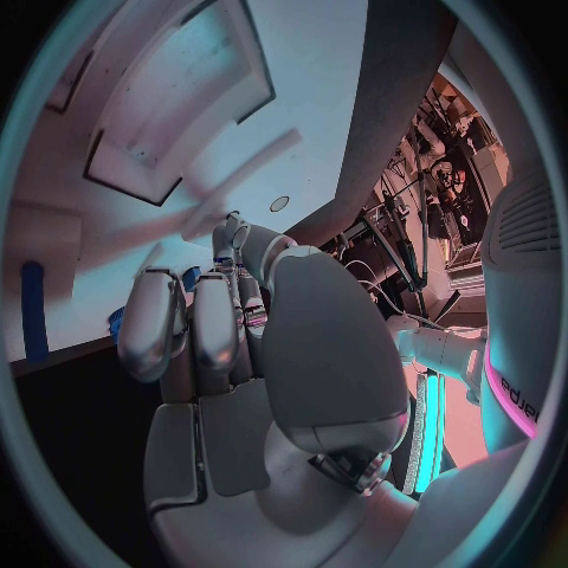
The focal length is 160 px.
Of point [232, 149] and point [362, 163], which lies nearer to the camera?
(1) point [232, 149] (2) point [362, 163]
1

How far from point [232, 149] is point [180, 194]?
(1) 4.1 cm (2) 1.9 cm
1

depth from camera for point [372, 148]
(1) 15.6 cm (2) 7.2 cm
1

